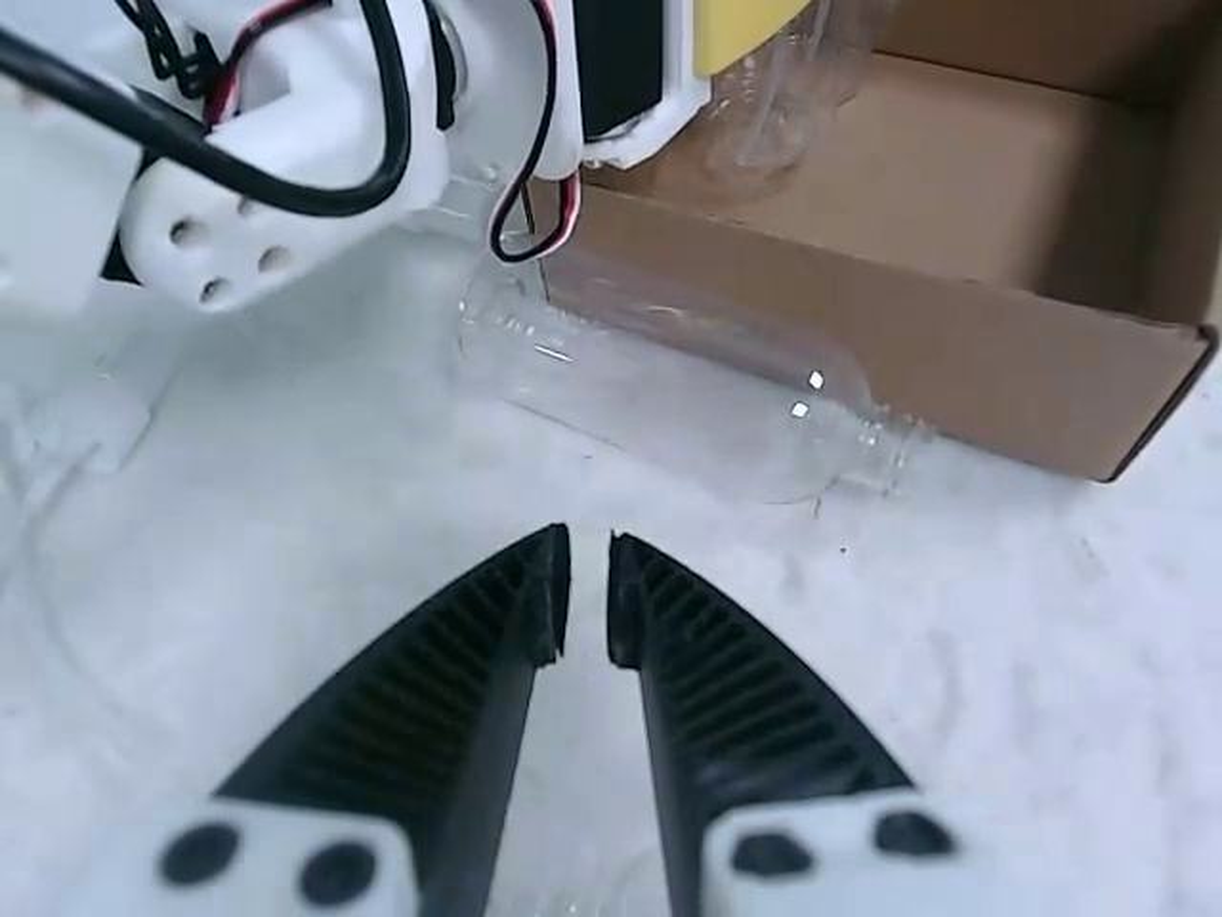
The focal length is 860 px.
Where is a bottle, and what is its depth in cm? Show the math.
Location: (646, 363)
Edge pixels: (462, 304), (903, 461)
Span in pixels = sqrt((903 - 462)^2 + (461 - 304)^2) = 468 px
Real span: about 13.0 cm
Distance = focal length * real span / span in pixels = 860 * 13.0 / 468 = 23.9 cm
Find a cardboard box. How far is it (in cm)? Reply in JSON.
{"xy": [999, 230], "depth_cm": 25.6}
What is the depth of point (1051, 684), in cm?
18.0
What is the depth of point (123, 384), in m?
0.24
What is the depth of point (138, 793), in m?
0.18
